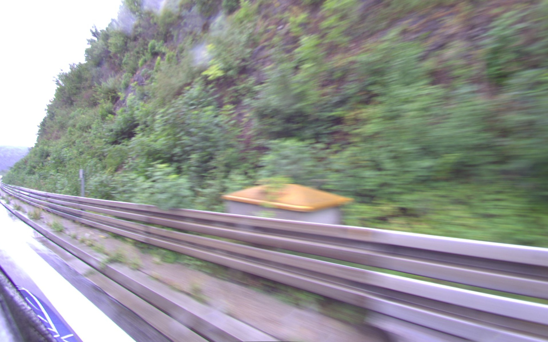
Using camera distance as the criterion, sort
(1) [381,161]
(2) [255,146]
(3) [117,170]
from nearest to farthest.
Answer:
(1) [381,161]
(2) [255,146]
(3) [117,170]

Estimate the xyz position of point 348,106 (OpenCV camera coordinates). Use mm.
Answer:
(1845, -1452, 6641)

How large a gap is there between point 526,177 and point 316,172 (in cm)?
317

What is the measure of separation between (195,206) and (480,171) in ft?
19.8

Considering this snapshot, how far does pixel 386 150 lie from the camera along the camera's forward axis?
5559 millimetres

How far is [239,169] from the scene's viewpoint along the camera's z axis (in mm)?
6958

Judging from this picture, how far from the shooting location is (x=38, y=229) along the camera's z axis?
24.9 ft

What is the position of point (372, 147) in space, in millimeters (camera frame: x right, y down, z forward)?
(2016, -429, 5579)

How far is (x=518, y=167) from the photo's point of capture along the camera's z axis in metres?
4.38

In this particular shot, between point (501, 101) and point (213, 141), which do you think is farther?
point (213, 141)

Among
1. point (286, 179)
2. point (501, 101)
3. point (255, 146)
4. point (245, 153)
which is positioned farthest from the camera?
point (255, 146)

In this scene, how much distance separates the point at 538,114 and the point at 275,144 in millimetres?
4427

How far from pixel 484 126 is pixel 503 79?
1.22 meters

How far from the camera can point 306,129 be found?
6.65 metres

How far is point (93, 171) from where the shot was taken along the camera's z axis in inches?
545

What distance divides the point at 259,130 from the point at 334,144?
280 cm

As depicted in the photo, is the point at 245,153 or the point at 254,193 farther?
the point at 245,153

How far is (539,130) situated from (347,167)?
2.86 meters

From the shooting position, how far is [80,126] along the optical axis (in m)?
27.0

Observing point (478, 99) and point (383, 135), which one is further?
point (383, 135)

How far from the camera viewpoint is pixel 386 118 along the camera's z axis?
17.2 feet

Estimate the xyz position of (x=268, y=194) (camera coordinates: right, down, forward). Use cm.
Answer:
(-2, 34, 407)

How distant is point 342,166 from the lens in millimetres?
5523
